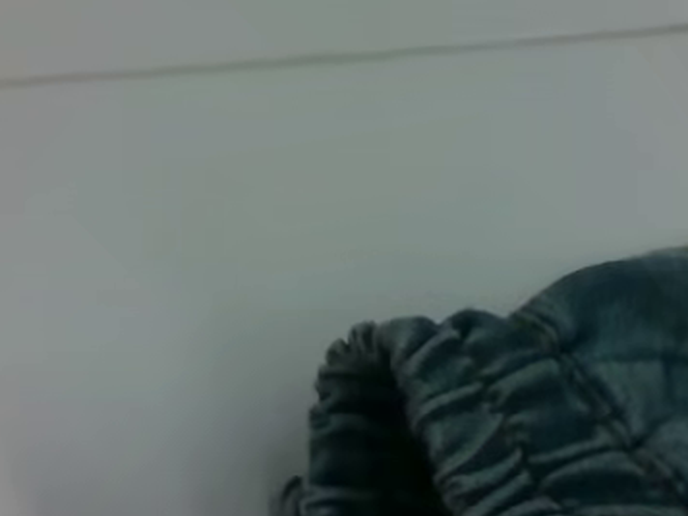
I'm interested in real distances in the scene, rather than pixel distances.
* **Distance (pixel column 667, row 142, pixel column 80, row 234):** 18 centimetres
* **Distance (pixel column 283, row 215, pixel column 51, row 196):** 6 centimetres
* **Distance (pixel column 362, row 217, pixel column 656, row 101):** 12 centimetres
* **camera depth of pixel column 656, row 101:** 37 centimetres
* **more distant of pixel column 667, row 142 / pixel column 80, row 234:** pixel column 667, row 142
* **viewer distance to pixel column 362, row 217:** 30 centimetres
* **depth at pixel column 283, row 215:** 30 centimetres
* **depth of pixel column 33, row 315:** 26 centimetres
